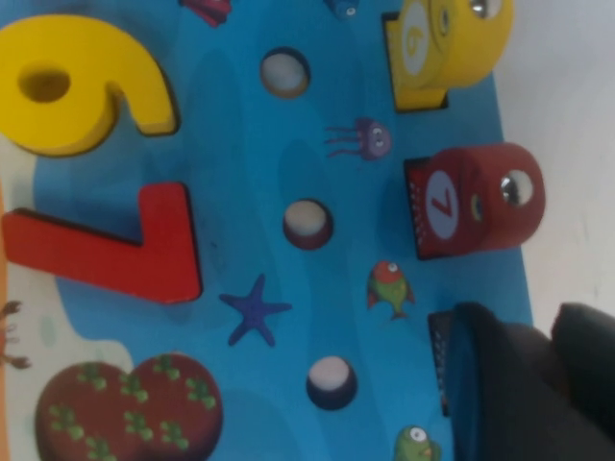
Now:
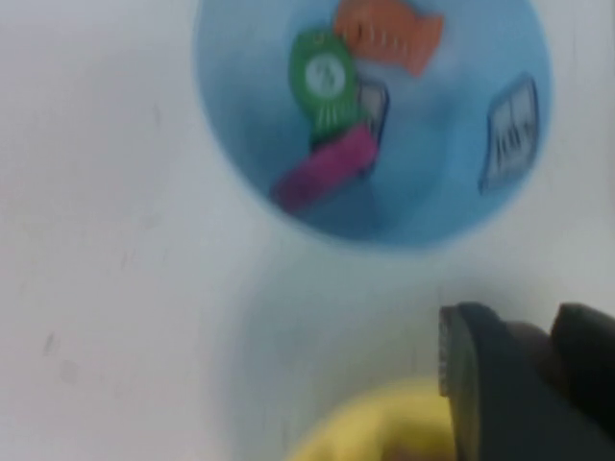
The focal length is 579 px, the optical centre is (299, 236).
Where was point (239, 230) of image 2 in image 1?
out of view
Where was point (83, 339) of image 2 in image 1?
out of view
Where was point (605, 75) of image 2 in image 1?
out of view
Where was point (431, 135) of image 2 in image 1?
out of view
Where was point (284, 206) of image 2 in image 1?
out of view
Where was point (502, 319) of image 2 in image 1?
on the gripper
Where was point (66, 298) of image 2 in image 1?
out of view
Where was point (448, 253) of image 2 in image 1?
out of view
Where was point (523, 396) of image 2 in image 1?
on the gripper
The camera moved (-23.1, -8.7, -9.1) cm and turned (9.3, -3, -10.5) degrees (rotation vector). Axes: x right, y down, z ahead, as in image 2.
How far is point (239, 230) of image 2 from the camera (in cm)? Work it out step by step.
Same point in image 1: out of view, so can't triangulate
Estimated depth: about 23.4 cm
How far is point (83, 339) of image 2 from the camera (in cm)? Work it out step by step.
Same point in image 1: out of view, so can't triangulate
Estimated depth: about 21.6 cm
